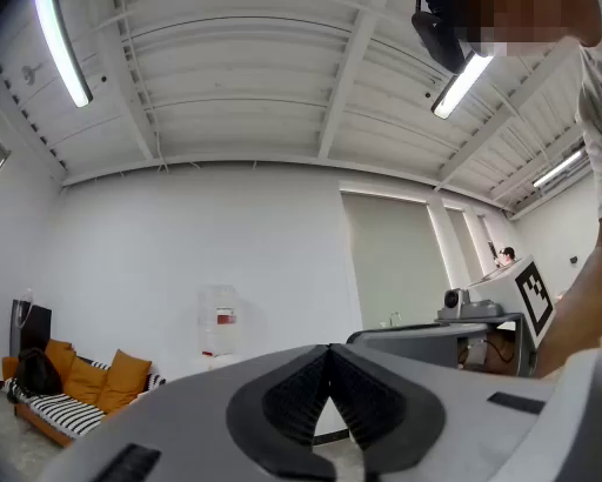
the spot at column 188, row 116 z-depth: 5 feet
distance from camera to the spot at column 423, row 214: 7 feet
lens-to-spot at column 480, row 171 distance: 7 feet
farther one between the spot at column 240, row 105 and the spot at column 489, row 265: the spot at column 489, row 265
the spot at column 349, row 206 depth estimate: 7 feet
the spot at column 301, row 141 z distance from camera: 6 feet
